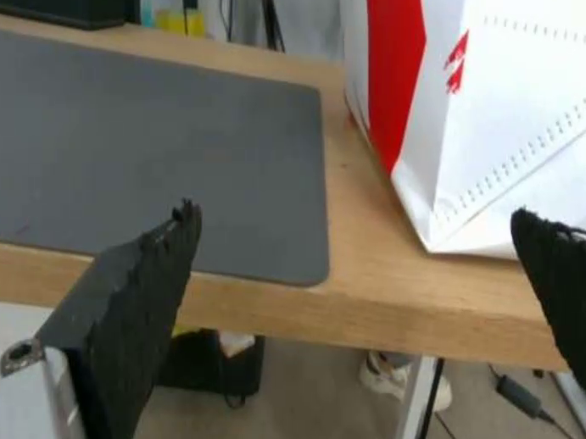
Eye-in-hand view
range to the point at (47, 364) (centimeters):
7.6
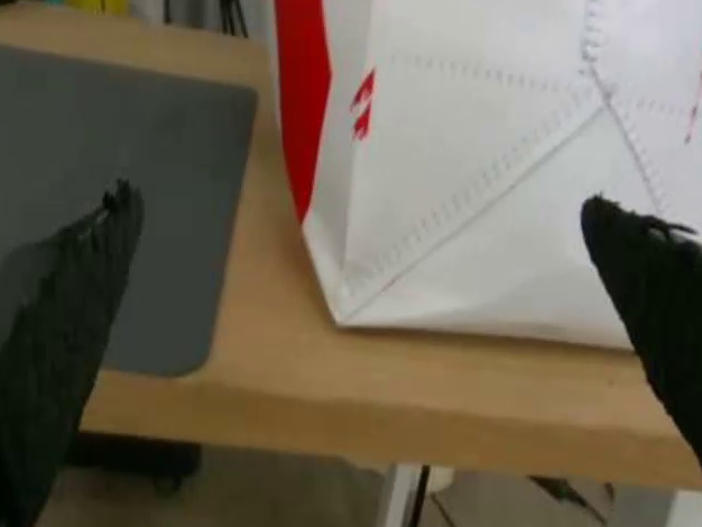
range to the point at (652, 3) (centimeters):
22.9
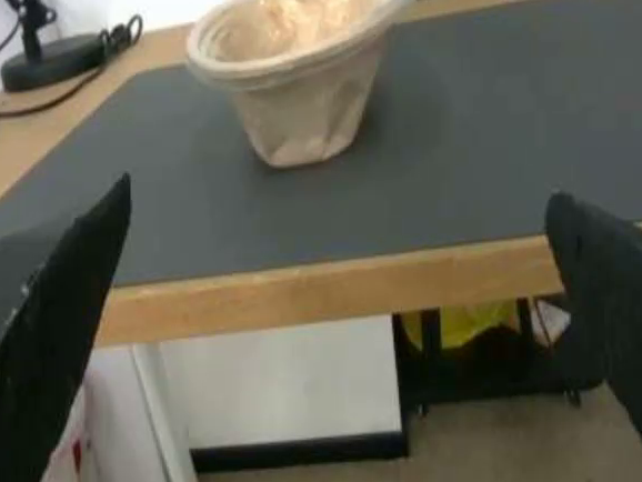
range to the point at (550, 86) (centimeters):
38.4
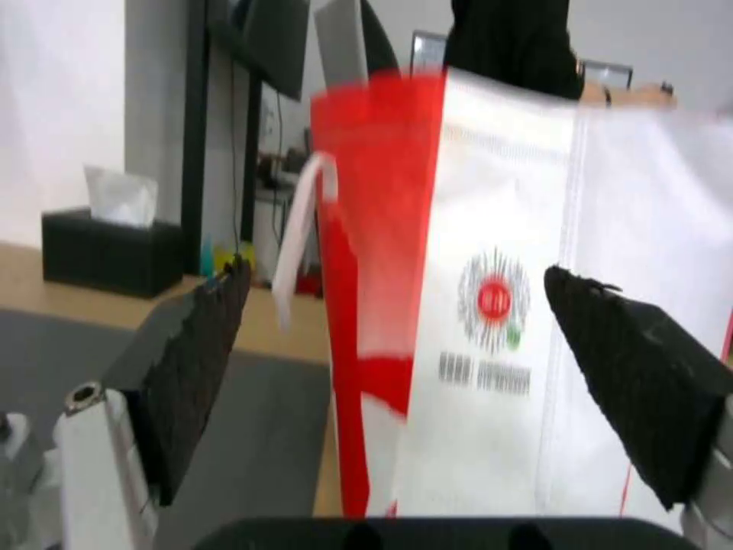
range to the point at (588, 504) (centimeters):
23.4
